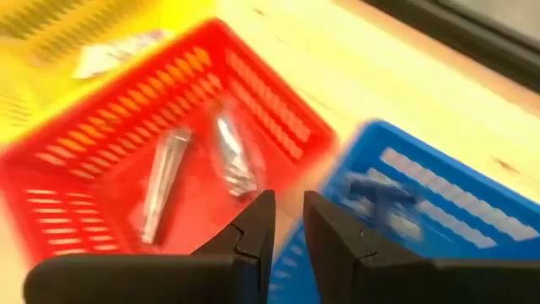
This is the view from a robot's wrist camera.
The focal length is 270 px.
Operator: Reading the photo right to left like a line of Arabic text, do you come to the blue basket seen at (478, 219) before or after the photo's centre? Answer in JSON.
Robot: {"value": "before"}
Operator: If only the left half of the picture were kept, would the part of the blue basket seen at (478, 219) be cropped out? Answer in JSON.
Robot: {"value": "yes"}
